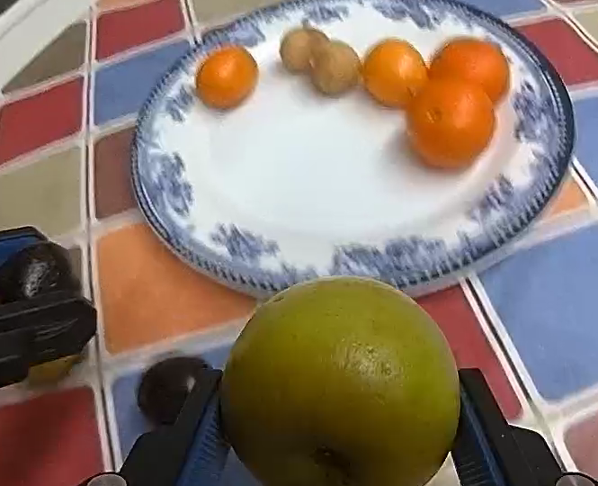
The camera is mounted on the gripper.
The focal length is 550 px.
- Where along the depth axis is the dark plum at <31, 271>, counting from the camera in centimeters? Answer in JSON.
- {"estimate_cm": 13.6}
- depth of the spot at <406, 200>
Report lengths in centimeters. Answer in JSON.
- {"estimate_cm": 23.8}
- Of the two, the blue-and-white plate at <332, 198> and the green pear at <341, 393>, which one is farther back? Answer in JSON.
- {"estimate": "blue-and-white plate"}
- Check which of the spot at <205, 254> and the spot at <65, 175> is farther from the camera. Answer in JSON.
- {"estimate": "spot at <65, 175>"}
- How much distance separates the camera from the spot at <533, 220> in centimeters? Answer in JSON.
- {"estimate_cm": 20.6}
- The spot at <137, 190> nearer to the lens than the spot at <300, 482>? Answer in JSON.
- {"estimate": false}
